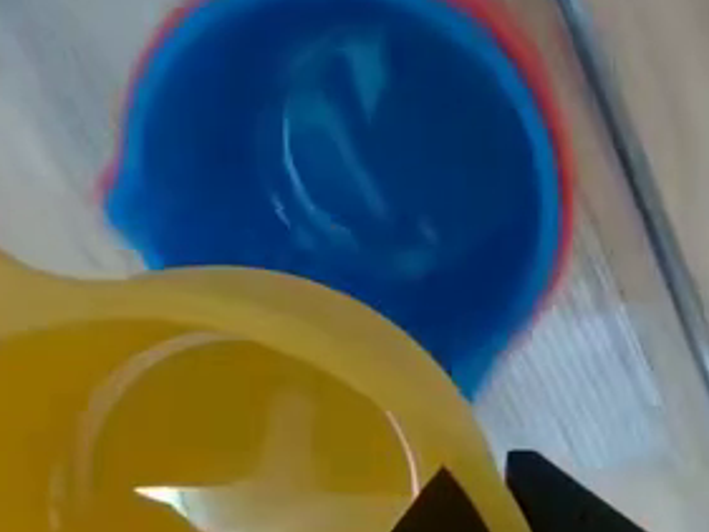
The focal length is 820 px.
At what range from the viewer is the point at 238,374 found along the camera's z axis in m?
0.122

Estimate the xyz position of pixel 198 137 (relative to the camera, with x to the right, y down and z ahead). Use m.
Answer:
(-0.030, -0.024, 0.163)

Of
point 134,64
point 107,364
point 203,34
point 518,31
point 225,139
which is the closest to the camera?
point 107,364

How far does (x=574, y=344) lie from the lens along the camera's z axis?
0.694ft

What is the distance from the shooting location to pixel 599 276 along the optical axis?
20.3cm

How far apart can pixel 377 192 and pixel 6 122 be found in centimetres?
11.4

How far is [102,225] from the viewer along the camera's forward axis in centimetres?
23.5

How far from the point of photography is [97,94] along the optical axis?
0.724ft

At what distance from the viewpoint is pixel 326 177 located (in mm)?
178

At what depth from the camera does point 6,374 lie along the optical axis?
103 millimetres

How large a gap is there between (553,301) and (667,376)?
0.121 ft

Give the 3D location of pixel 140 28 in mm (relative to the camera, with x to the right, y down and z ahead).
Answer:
(-52, -57, 211)

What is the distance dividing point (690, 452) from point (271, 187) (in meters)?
0.134

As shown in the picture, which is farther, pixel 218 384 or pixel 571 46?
pixel 571 46

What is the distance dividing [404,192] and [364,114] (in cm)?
1.8

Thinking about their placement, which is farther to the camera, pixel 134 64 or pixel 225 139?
pixel 134 64

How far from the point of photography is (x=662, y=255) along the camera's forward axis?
7.76 inches
